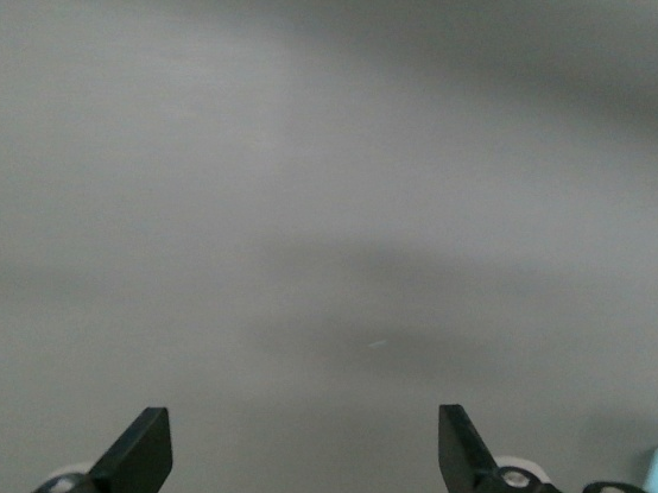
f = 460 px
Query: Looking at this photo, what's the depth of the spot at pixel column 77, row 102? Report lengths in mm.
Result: about 416 mm
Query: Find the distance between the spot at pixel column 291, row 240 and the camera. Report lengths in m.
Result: about 0.450 m
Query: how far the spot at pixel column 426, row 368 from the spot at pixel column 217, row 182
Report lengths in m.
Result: about 0.287 m
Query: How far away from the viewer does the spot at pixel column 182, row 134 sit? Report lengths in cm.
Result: about 42.5 cm
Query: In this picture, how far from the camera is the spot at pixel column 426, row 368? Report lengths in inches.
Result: about 19.1 in
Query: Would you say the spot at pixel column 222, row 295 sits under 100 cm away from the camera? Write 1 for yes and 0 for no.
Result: 1
